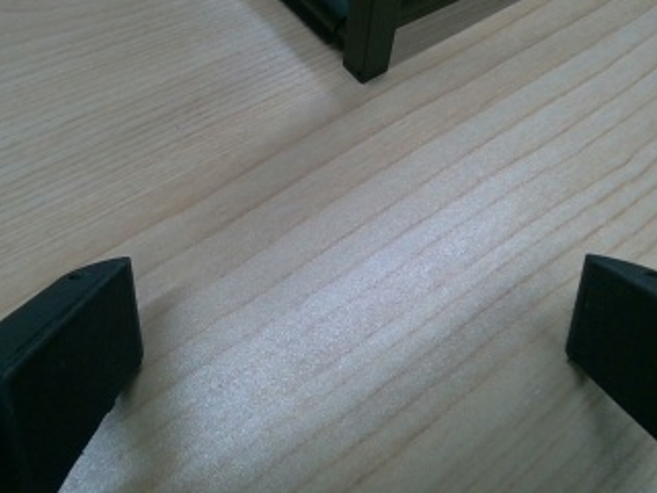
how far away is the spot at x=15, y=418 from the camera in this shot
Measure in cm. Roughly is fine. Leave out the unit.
6
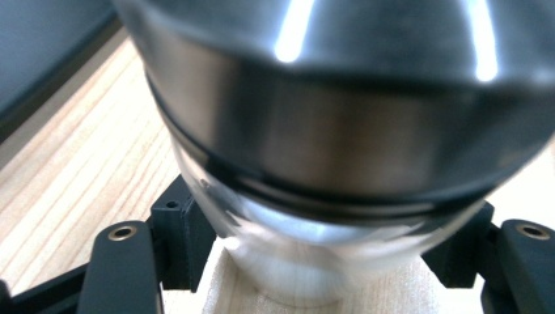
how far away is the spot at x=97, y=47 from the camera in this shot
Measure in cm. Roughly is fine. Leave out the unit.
24
